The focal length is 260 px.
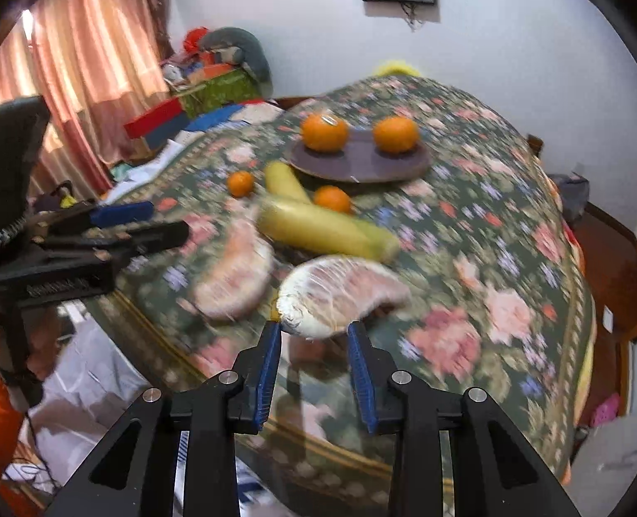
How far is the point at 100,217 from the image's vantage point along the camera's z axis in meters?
0.15

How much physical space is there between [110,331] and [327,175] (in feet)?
0.98

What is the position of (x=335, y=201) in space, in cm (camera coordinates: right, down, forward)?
(1.5, -5.2, 22.9)

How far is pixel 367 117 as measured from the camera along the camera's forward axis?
455 millimetres

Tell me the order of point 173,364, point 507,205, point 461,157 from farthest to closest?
point 461,157 > point 507,205 > point 173,364

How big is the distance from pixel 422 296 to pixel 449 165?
225 mm

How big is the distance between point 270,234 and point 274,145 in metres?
0.24

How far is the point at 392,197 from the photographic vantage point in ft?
0.87

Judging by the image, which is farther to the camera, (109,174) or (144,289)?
(109,174)

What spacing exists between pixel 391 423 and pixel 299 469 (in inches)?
4.01

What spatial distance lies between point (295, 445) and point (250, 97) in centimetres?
195.1

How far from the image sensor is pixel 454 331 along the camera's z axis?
0.554ft

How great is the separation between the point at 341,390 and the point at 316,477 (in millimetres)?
61

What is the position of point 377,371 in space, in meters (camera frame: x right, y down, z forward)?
(0.020, 0.038, 0.080)

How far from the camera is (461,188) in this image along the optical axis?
0.905 feet

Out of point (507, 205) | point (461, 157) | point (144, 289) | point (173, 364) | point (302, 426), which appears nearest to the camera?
point (302, 426)

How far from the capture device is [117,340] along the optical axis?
0.19m

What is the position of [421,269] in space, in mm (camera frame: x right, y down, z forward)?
(86, 9, 204)

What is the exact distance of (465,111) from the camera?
0.47 m

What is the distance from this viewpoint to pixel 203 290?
16.7cm

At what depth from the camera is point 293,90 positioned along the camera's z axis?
4.968 ft

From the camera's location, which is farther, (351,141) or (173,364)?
(351,141)

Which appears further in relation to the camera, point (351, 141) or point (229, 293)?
point (351, 141)
